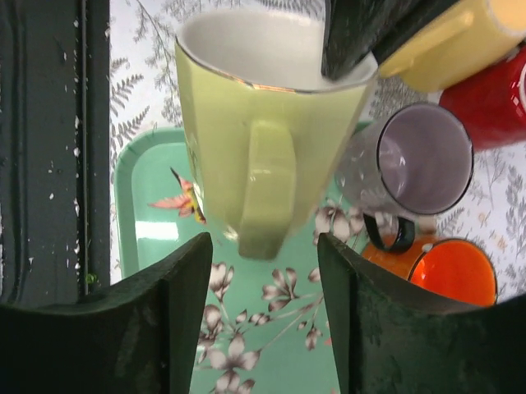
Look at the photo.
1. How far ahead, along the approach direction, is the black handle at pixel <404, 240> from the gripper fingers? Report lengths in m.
0.06 m
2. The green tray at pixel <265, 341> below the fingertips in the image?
yes
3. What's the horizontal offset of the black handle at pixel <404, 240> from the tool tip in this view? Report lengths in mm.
right by 112 mm
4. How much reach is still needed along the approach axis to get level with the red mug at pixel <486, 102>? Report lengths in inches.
7 in
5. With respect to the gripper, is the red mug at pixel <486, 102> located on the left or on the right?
right
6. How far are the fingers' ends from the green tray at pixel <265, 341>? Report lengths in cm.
20 cm
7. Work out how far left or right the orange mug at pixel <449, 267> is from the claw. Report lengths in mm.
right by 175 mm
